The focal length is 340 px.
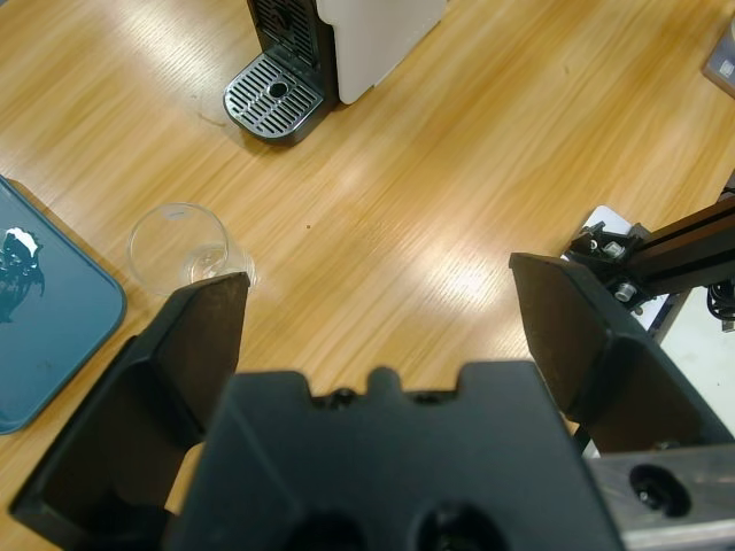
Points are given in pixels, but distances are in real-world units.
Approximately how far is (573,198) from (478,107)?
0.471 ft

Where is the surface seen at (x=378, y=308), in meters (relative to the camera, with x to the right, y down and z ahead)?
(0.003, 0.010, 0.331)

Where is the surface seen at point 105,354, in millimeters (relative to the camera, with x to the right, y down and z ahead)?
(-246, 51, 308)

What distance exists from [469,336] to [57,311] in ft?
1.268

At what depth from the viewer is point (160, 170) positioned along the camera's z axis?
0.343 metres

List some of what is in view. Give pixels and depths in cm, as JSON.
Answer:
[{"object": "cup", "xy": [185, 243], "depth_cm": 32.9}]

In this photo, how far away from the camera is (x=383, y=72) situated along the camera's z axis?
0.367 metres

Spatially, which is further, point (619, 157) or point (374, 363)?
point (619, 157)

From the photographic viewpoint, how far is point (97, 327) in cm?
31.1

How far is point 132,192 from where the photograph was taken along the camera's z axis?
1.107 feet

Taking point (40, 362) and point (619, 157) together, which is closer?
point (40, 362)

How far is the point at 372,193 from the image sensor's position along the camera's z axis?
352 millimetres

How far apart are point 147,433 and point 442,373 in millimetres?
276

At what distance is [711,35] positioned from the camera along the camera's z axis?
0.419m

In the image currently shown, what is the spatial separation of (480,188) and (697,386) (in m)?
0.298

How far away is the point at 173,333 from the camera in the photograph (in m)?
0.078

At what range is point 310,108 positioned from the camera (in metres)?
0.337

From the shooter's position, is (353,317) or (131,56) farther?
(131,56)
